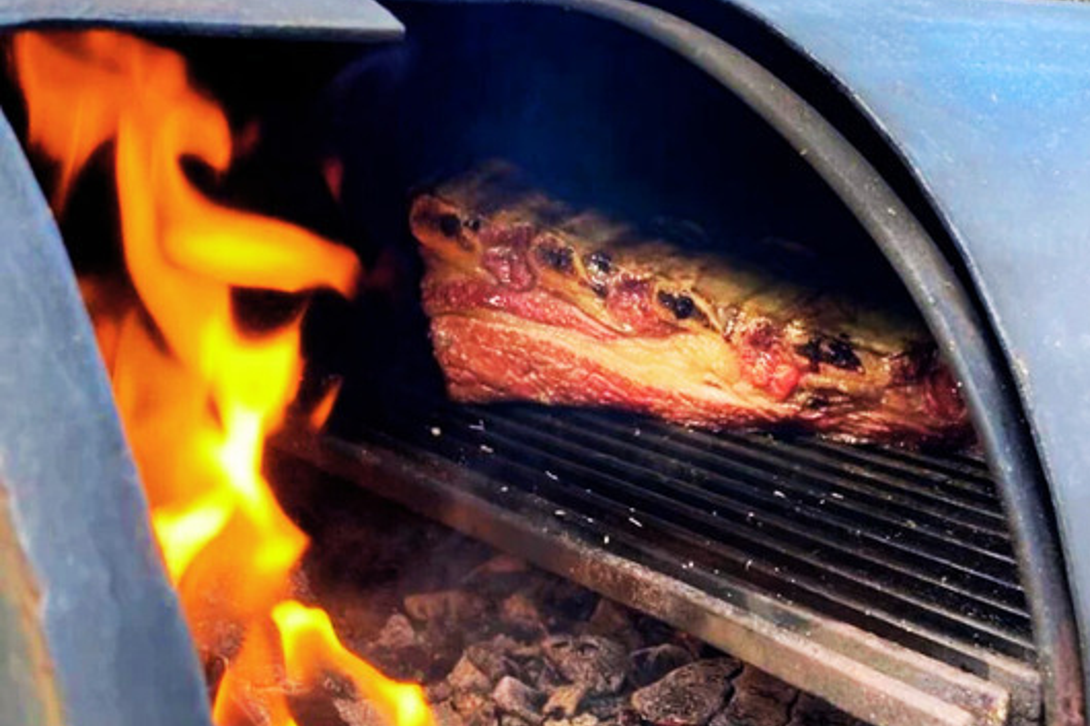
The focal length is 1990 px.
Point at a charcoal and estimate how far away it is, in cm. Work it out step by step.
Position in the image: (687, 694)
Endpoints: (640, 714), (739, 667)
Size in the image = sqrt((739 - 640)^2 + (714 - 667)^2) = 110 px
Real size ≈ 4.5 cm
Distance from the camera = focal length * real size / size in the image = 1990 * 4.5 / 110 = 81.4 cm
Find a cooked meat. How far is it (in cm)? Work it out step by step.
Position in the image: (659, 328)
Endpoints: (424, 258), (963, 406)
Size in the image = sqrt((963 - 424)^2 + (406 - 258)^2) = 559 px
Real size ≈ 23.7 cm
Distance from the camera = focal length * real size / size in the image = 1990 * 23.7 / 559 = 84.4 cm
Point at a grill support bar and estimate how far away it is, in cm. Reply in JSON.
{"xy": [712, 618], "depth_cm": 71.5}
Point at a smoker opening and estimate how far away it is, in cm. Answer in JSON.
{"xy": [646, 486], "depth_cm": 82.1}
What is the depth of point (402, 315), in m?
0.928
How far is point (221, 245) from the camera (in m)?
0.790
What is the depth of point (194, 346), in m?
0.813
